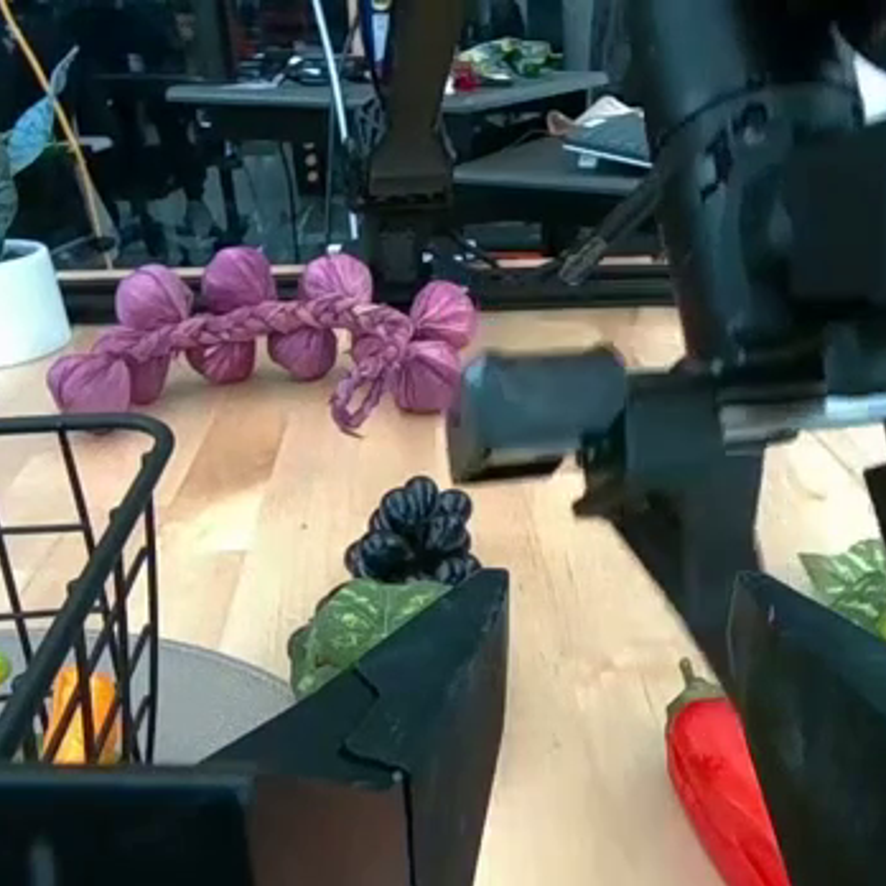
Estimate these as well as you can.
Question: The red chili located at (x=709, y=767): offset from the fingertips, in the hand frame? Give it in m. Format: JSON Positive means right and down and forward.
Answer: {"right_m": 0.043, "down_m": 0.135, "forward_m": 0.130}

